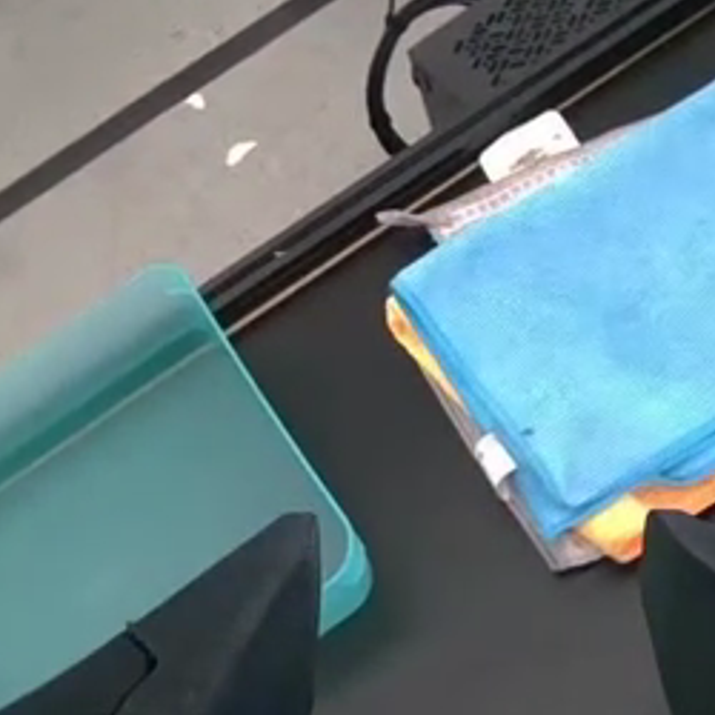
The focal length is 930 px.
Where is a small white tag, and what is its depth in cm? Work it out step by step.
Position in the image: (544, 135)
Opposite edges: (483, 162), (567, 127)
Apparent size = sqrt((567 - 483)^2 + (162 - 127)^2) = 91 px
Actual size ≈ 4.8 cm
Depth = focal length * actual size / apparent size = 930 * 4.8 / 91 = 49.1 cm
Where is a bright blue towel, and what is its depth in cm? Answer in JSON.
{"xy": [644, 318], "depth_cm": 40.3}
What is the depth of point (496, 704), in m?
0.39
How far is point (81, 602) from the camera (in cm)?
45.3
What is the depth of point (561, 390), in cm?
39.8
